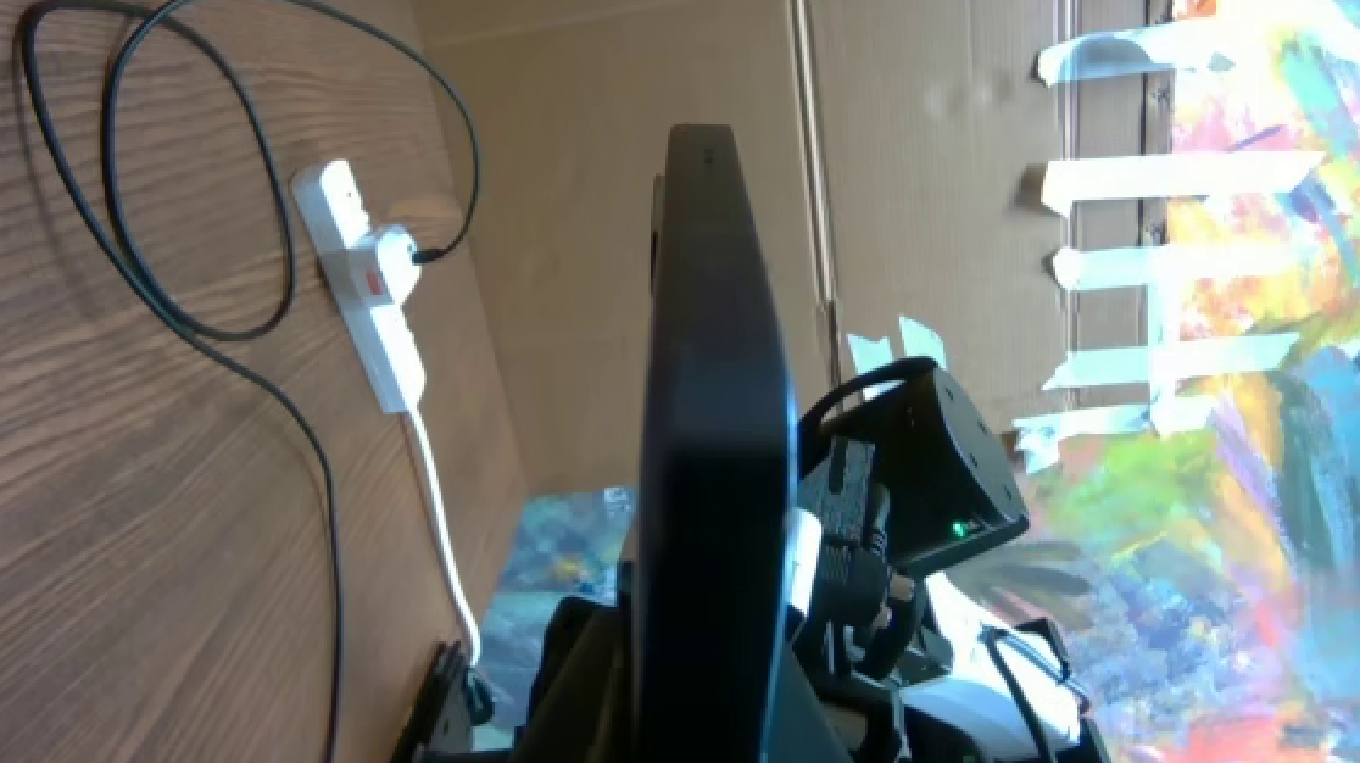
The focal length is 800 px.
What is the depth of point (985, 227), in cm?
99.1
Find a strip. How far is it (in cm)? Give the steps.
Position in the image: (1173, 174)
Edges: (1041, 190), (1315, 167)
Apparent size = √((1315 − 1041)² + (190 − 167)²) = 275 px
True size ≈ 33.8 cm
Depth = focal length × true size ÷ apparent size = 800 × 33.8 ÷ 275 = 98.3 cm
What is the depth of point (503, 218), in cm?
99.0
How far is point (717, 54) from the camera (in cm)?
92.5
